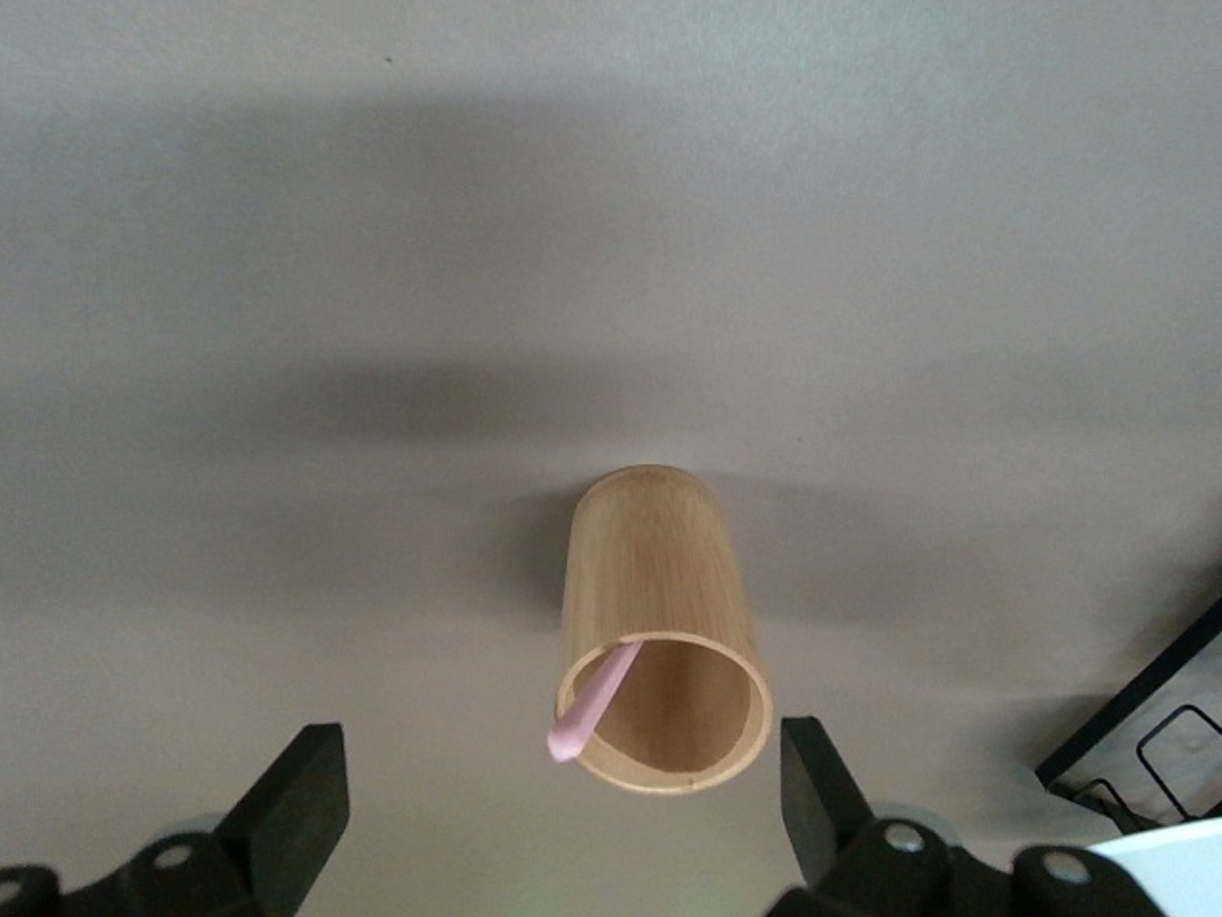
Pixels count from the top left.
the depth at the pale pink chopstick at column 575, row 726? roughly 25.9 cm
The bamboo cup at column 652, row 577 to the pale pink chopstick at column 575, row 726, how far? roughly 6.0 cm
